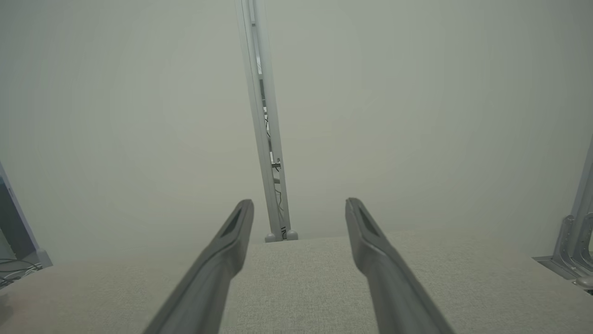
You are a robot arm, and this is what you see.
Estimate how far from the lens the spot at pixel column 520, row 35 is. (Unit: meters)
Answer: 0.585
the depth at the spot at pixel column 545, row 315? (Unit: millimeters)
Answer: 247
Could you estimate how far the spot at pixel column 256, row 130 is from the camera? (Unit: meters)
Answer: 0.699
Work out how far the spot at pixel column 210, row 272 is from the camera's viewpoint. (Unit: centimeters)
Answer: 6.8
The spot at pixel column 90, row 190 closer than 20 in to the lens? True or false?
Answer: false
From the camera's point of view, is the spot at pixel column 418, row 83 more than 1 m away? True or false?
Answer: false
